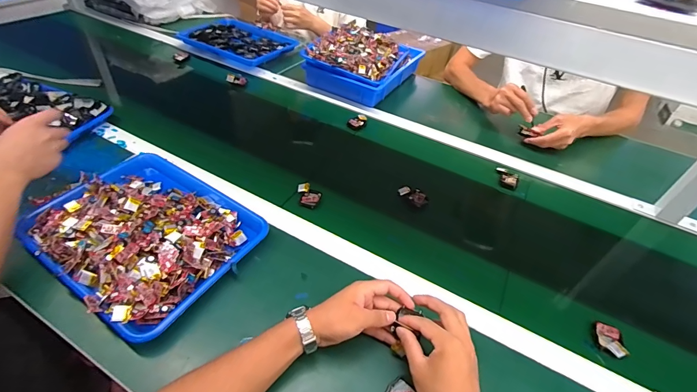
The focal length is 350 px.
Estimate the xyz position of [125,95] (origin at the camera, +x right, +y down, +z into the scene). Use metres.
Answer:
(-0.961, -0.434, 1.490)

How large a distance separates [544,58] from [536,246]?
99.7 centimetres

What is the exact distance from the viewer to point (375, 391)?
442mm

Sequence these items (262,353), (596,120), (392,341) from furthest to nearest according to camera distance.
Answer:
(596,120) → (392,341) → (262,353)

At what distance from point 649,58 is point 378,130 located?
0.611m

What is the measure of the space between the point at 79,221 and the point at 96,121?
1.004 feet

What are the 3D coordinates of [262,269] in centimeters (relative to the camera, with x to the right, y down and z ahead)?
(-13.3, 11.4, 54.0)

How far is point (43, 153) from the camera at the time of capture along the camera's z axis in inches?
20.81

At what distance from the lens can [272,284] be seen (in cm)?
52.9

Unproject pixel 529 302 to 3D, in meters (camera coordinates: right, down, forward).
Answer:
(0.286, 0.167, 0.557)

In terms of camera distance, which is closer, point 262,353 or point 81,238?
point 262,353

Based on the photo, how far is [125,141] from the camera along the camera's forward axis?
0.737 meters

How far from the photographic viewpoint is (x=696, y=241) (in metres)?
0.694

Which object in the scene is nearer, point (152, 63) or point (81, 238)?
point (81, 238)

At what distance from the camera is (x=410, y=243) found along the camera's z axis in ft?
2.085

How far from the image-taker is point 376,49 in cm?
100.8

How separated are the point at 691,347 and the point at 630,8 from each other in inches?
30.12

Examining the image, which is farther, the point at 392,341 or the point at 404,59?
the point at 404,59

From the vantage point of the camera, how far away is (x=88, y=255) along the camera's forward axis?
48.0 cm

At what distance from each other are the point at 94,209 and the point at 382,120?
0.626 meters

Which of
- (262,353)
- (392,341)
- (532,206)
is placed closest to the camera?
(262,353)

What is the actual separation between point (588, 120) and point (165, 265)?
0.945 m

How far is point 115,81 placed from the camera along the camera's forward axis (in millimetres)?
1414
